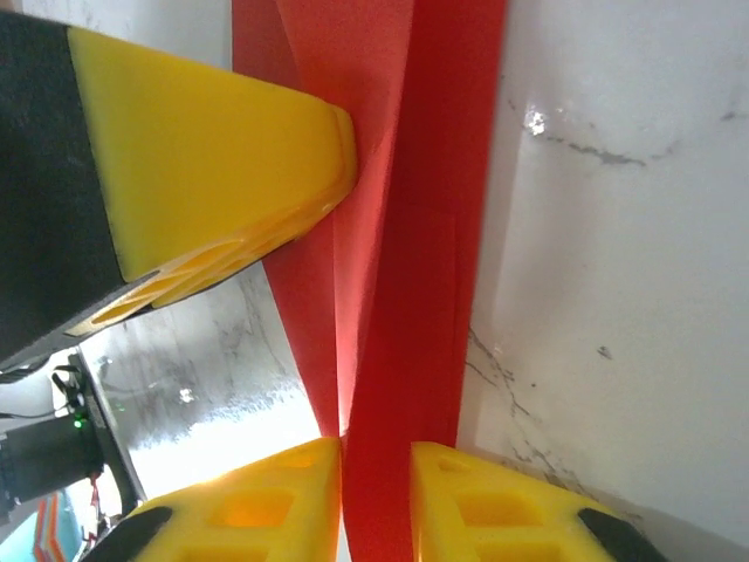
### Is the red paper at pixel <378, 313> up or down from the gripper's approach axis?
Up.

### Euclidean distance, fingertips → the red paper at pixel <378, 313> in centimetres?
About 3.0 cm.

